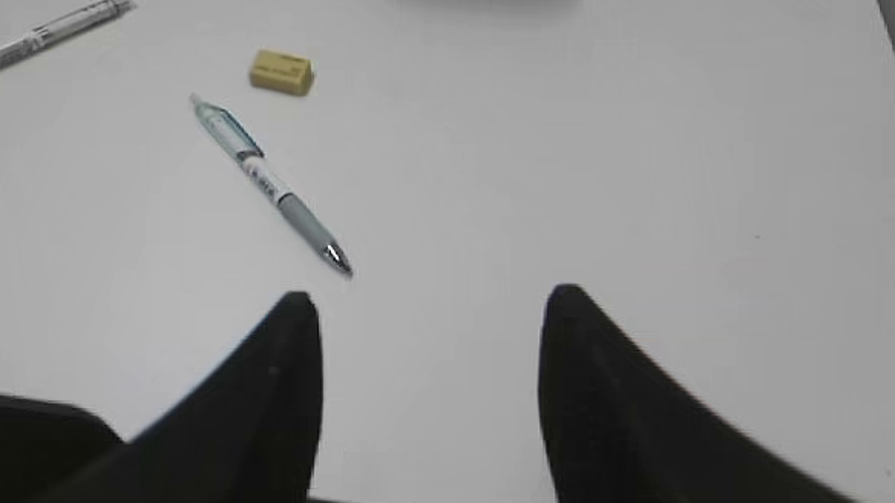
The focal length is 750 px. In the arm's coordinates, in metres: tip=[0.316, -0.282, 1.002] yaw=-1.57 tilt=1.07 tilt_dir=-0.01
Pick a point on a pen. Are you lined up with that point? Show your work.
Pen: pixel (272, 186)
Going straight down, the gripper lands: below the image
Error right in the image ≈ -0.075 m
Error up in the image ≈ 0.186 m
Image right, in the arm's axes = (cos(yaw), sin(yaw)) = (cos(-1.57), sin(-1.57)) = (0.001, -1.000)
Image up, in the arm's axes = (-sin(yaw), cos(yaw)) = (1.000, 0.001)
Move = error right × image right + error up × image up = -0.075 × (0.001, -1.000) + 0.186 × (1.000, 0.001) = (0.186, 0.075) m
New position = tip + move = (0.316, -0.282) + (0.186, 0.075) = (0.502, -0.207) m
Distance to move = √(0.186² + 0.075²) = 0.201 m
Lined up (within 0.02 m)? 0.201 ≥ 0.02, so no
